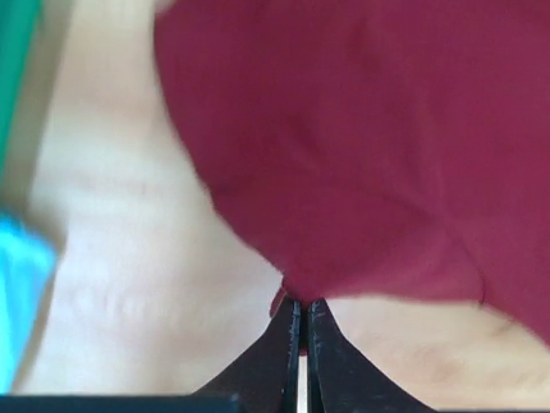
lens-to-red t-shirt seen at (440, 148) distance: 40.9 cm.
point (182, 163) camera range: 37.4 cm.
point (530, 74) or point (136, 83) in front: Point (136, 83).
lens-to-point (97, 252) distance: 36.0 cm.
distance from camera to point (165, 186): 37.1 cm.
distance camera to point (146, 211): 36.8 cm.
